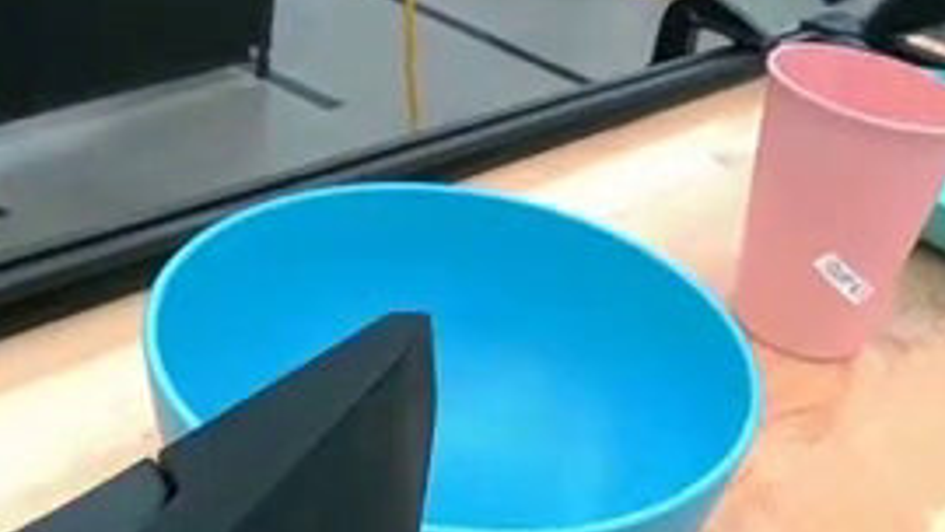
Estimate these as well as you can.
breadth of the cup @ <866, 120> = 2.6 in
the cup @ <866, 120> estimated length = 4.8 in
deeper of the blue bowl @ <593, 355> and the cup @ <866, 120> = The cup
